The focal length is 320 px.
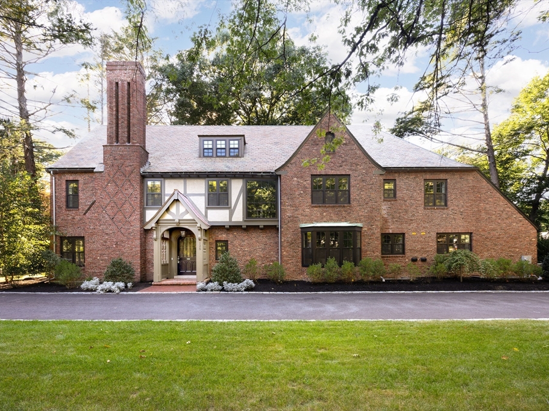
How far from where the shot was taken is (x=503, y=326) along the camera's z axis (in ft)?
24.5

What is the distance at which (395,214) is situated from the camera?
674 inches

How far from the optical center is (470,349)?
5876 mm

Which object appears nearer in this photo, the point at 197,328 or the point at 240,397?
the point at 240,397

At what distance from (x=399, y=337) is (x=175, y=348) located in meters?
4.43

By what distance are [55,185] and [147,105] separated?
1499cm

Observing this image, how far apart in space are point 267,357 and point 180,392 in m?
1.63

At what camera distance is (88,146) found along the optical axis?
18.6m

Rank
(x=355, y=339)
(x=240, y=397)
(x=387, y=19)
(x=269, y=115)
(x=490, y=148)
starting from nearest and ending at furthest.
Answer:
(x=240, y=397) < (x=387, y=19) < (x=355, y=339) < (x=490, y=148) < (x=269, y=115)

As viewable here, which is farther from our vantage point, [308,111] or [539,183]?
[539,183]

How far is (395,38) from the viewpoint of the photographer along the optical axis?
18.4ft

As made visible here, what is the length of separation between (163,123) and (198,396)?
30.6 metres

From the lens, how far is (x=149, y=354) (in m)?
5.72

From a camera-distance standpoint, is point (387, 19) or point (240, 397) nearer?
point (240, 397)

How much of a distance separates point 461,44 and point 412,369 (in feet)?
18.5

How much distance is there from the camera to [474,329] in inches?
283

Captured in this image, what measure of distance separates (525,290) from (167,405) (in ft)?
50.8

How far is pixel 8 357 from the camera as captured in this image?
566 centimetres

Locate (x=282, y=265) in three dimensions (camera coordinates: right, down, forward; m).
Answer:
(0.39, 2.96, 16.14)

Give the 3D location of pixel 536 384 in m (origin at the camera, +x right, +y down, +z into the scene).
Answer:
(3.77, 2.58, 4.61)

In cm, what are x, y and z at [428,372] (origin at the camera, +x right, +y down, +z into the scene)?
(236, 257, 494)

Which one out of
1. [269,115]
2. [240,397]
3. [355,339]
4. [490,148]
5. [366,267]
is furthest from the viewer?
[269,115]

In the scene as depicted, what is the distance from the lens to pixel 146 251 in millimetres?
16725
